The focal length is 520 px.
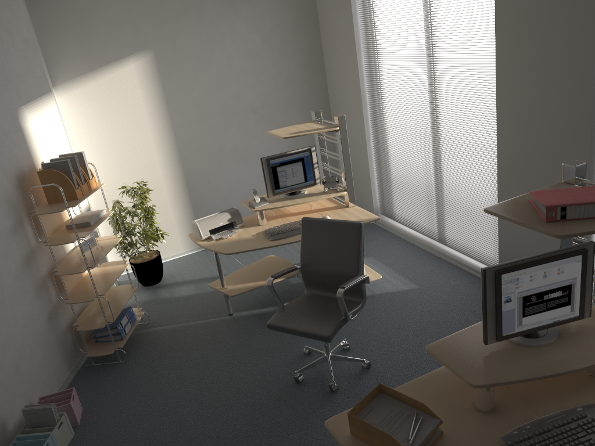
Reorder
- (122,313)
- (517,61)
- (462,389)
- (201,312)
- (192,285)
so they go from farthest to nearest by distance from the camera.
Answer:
(192,285) → (201,312) → (122,313) → (517,61) → (462,389)

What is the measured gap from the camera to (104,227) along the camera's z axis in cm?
571

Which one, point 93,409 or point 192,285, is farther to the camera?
point 192,285

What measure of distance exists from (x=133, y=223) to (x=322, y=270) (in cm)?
297

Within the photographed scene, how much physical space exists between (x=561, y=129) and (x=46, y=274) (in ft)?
12.7

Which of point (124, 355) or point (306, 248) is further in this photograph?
point (124, 355)

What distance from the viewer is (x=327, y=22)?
5857 mm

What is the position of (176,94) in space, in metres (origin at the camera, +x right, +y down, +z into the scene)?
(-1.32, -1.40, 5.62)

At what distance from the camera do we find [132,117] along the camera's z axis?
5.50 m

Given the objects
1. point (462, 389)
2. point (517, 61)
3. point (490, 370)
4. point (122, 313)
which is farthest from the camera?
point (122, 313)

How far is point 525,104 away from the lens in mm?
3608

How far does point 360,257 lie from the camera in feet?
11.5

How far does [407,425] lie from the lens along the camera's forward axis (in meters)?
2.08

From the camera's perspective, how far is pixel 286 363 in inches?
153

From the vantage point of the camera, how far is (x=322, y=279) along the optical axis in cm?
370

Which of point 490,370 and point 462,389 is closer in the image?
point 490,370

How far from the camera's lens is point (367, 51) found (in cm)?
551

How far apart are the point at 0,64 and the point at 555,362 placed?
13.3 feet

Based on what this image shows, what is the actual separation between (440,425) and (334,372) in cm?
162

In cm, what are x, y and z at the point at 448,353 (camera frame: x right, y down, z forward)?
(68, 59, 232)

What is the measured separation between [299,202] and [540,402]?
2739 mm

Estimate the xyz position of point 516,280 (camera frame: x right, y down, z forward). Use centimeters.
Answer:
(92, 24, 217)

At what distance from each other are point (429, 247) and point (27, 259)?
3.64 m
